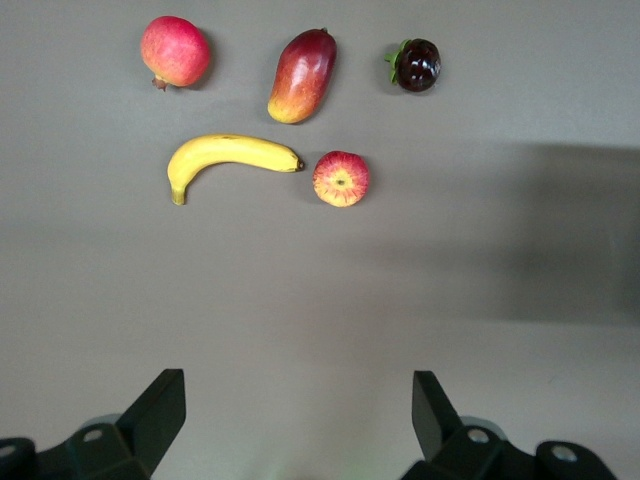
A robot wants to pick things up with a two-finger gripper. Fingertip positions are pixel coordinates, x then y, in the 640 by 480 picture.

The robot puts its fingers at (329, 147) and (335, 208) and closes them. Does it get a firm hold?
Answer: Yes

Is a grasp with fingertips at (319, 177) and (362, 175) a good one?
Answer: No

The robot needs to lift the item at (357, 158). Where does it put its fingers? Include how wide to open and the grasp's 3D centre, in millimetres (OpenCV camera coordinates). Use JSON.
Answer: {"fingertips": [[309, 188], [373, 167]], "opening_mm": 90, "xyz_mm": [24, -89, 522]}

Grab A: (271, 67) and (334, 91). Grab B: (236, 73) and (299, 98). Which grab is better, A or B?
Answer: A

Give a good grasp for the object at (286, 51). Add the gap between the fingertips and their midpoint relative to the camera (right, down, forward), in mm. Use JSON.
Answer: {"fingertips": [[270, 66], [335, 89]], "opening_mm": 88, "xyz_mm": [-26, -215, 499]}

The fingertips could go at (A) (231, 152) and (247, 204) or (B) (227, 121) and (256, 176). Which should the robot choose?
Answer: B

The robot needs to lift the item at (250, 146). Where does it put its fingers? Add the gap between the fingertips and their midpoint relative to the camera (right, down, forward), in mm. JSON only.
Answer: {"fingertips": [[218, 125], [233, 169]], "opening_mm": 63, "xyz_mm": [-136, -135, 539]}

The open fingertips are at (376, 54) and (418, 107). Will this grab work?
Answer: No

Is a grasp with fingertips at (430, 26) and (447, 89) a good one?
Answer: No

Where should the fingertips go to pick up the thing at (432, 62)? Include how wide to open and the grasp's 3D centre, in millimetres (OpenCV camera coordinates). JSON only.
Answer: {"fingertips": [[392, 40], [433, 94]], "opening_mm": 86, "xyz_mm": [116, -227, 497]}

